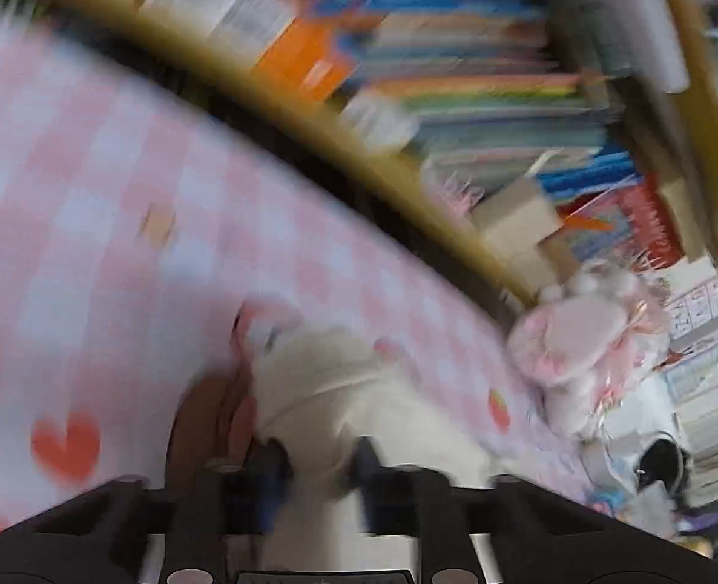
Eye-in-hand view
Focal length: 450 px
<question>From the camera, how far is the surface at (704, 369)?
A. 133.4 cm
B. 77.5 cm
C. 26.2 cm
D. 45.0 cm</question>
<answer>A</answer>
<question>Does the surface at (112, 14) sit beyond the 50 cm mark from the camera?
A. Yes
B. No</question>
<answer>B</answer>
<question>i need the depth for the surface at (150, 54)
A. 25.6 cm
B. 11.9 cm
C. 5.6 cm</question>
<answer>A</answer>
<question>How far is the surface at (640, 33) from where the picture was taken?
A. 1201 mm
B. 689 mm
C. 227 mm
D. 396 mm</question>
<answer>C</answer>
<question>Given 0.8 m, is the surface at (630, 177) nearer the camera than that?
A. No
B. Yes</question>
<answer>B</answer>
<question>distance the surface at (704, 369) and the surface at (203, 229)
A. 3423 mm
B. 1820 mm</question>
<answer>B</answer>
